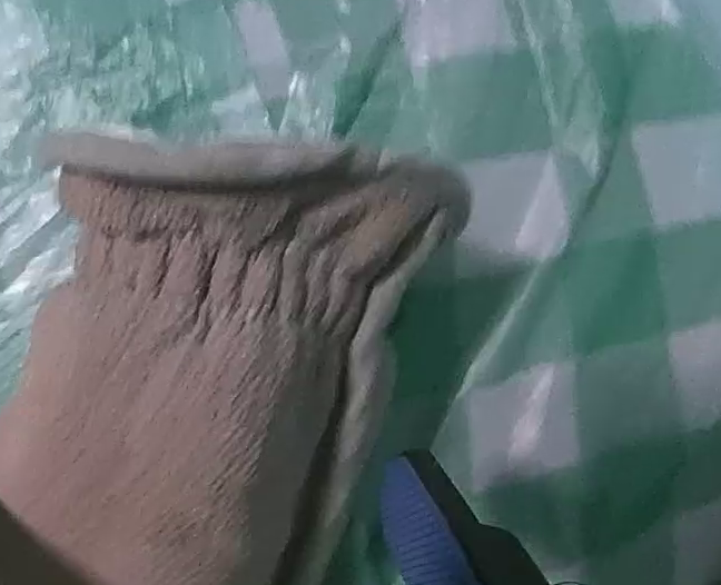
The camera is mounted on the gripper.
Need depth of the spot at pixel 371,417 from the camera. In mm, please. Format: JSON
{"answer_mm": 142}
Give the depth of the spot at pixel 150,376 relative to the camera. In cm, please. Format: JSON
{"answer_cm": 11.9}
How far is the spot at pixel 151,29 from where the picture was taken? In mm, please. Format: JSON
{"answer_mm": 171}
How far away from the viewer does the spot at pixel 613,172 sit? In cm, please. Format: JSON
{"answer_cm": 18.7}
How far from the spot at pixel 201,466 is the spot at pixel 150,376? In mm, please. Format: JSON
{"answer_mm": 19}
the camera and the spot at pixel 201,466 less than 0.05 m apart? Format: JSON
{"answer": false}
